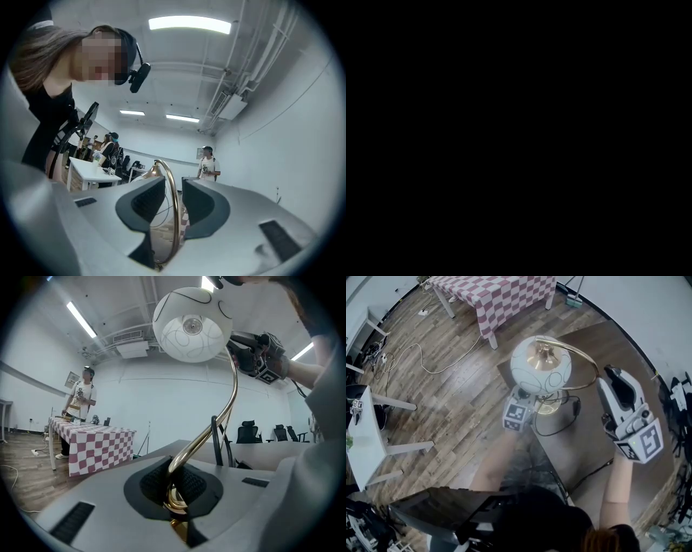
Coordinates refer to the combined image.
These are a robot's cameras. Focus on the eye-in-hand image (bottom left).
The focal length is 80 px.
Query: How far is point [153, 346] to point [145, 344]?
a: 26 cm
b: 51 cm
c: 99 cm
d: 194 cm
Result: a
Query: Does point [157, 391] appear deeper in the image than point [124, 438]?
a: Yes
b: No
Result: a
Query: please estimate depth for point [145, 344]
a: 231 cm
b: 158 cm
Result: b
